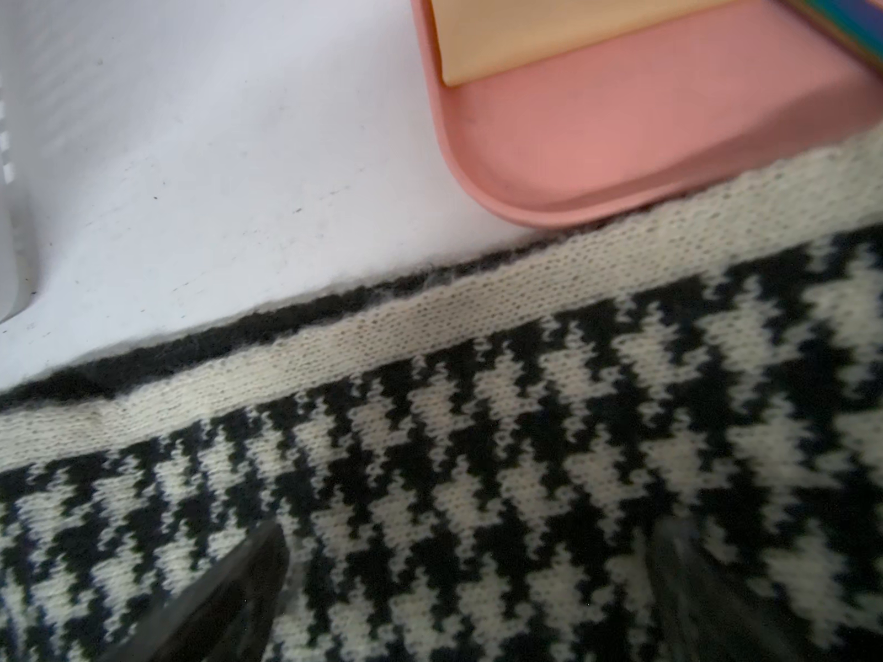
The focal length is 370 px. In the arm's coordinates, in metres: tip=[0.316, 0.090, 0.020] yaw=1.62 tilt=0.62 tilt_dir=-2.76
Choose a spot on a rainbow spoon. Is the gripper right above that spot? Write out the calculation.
Rainbow spoon: pixel (874, 23)
Where the gripper would land: (466, 533)
Offset right in the image ~ 0.102 m
Offset up in the image ~ 0.122 m
Image right, in the arm's axes = (cos(yaw), sin(yaw)) = (cos(1.62), sin(1.62)) = (-0.049, 0.999)
Image up, in the arm's axes = (-sin(yaw), cos(yaw)) = (-0.999, -0.049)
Move = offset right * image right + offset up * image up = 0.102 * (-0.049, 0.999) + 0.122 * (-0.999, -0.049) = (-0.127, 0.096) m
Goal = tip + move = (0.316, 0.090) + (-0.127, 0.096) = (0.189, 0.186) m
Distance to move = sqrt((-0.127)**2 + 0.096**2) = 0.159 m
Lined up (within 0.02 m)? 0.159 >= 0.02, so no
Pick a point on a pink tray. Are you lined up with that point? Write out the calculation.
Pink tray: pixel (573, 139)
Where the gripper would land: (466, 533)
Offset right in the image ~ 0.030 m
Offset up in the image ~ 0.105 m
Image right, in the arm's axes = (cos(yaw), sin(yaw)) = (cos(1.62), sin(1.62)) = (-0.049, 0.999)
Image up, in the arm's axes = (-sin(yaw), cos(yaw)) = (-0.999, -0.049)
Move = offset right * image right + offset up * image up = 0.030 * (-0.049, 0.999) + 0.105 * (-0.999, -0.049) = (-0.106, 0.025) m
Goal = tip + move = (0.316, 0.090) + (-0.106, 0.025) = (0.210, 0.115) m
Distance to move = sqrt((-0.106)**2 + 0.025**2) = 0.109 m
Lined up (within 0.02 m)? 0.109 >= 0.02, so no
